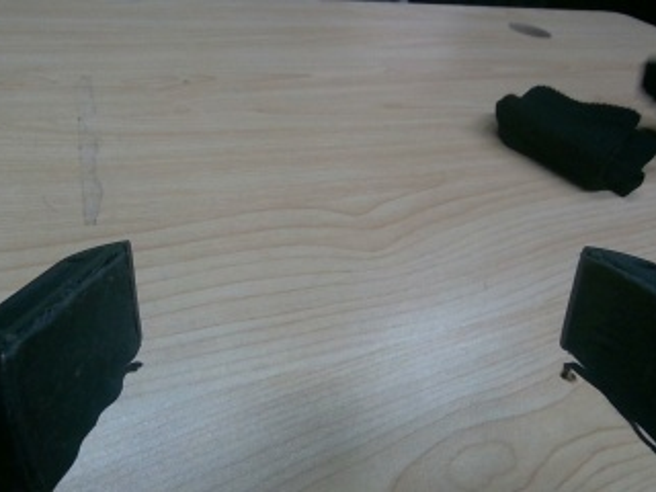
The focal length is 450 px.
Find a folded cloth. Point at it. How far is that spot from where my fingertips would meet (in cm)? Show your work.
Where the fingertips would meet: at (347, 275), depth: about 11.4 cm
Folded cloth: at (577, 132), depth: about 26.3 cm
Forward = object depth - fingertip depth = 26.3 - 11.4 = 14.9 cm
Right of the fingertips: about 14.9 cm
Down from the fingertips: about -7.5 cm
Straight-line distance = sqrt(forward^2 + right^2 + down^2) = sqrt(14.9^2 + 14.9^2 + (-7.5)^2) = 22.4 cm
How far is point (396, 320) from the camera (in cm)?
17.4
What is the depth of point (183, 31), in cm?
36.9
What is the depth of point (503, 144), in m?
0.295
